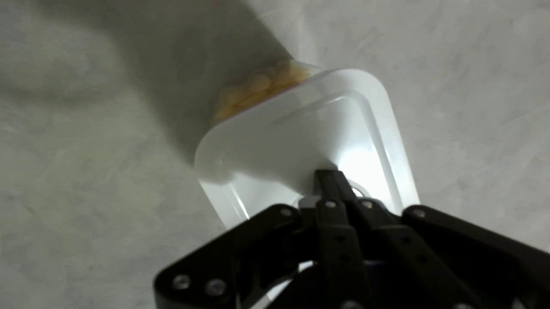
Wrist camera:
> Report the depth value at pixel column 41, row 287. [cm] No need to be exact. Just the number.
37
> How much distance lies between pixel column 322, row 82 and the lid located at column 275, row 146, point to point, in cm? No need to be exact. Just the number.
4
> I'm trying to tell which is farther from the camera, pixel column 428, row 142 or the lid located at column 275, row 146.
pixel column 428, row 142
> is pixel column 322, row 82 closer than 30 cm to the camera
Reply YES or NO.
YES
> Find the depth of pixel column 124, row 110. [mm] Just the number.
304
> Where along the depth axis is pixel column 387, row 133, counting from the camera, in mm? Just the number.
167
